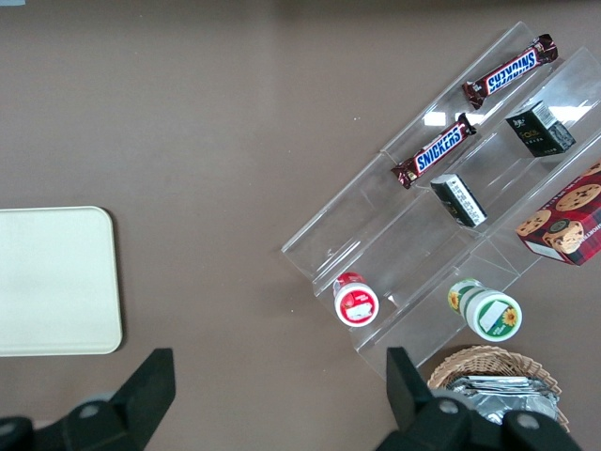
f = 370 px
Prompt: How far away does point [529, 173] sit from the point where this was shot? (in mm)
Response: 593 millimeters.

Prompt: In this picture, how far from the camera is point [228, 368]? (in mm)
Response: Looks like 648 millimeters.

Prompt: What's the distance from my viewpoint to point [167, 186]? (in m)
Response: It's roughly 0.618 meters from the lens.

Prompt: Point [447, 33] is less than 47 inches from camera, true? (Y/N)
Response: Y

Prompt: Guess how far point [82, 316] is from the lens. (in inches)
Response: The depth is 25.3 inches.

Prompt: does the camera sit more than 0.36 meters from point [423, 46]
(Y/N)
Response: Y

